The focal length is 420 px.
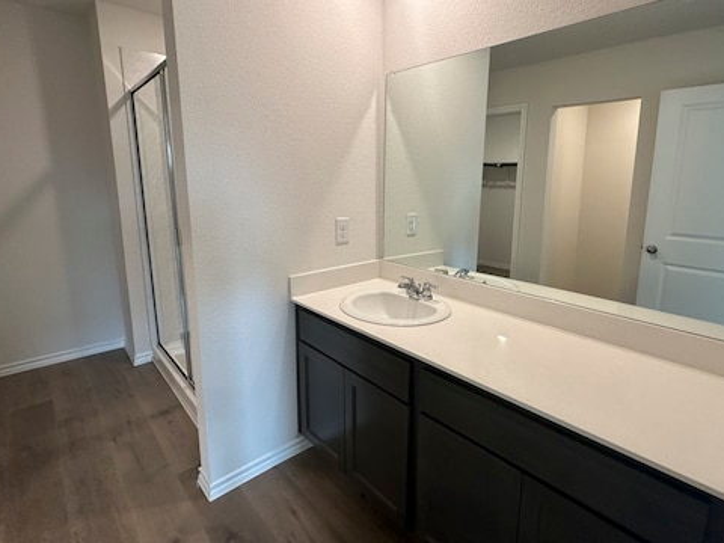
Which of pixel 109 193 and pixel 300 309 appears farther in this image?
pixel 109 193

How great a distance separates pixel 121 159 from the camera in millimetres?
2787

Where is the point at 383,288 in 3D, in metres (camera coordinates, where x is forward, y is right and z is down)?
(2.04, 0.12, 0.09)

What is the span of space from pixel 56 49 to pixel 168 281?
1634mm

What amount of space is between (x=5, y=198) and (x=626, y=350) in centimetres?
355

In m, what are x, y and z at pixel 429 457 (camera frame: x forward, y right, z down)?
(1.33, 0.22, 0.60)

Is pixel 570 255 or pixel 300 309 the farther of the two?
pixel 300 309

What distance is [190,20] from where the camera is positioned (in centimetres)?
151

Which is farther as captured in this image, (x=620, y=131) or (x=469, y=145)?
(x=469, y=145)

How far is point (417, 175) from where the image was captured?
2.08 meters

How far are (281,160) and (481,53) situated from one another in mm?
929

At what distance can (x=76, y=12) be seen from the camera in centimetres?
284

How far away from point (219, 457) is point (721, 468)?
176 cm

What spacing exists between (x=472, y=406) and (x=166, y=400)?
2107 mm

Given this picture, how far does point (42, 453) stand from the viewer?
2.16m

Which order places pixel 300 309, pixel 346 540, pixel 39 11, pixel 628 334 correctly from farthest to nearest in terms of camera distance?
pixel 39 11
pixel 300 309
pixel 346 540
pixel 628 334

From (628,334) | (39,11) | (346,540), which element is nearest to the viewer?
(628,334)

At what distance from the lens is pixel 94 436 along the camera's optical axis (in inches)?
89.8

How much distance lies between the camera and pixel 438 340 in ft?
4.62

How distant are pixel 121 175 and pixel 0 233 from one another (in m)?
0.84

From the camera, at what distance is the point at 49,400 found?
2649mm

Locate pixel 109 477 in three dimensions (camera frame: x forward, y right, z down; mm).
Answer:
(1972, -1125, 926)

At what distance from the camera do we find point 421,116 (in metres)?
2.01
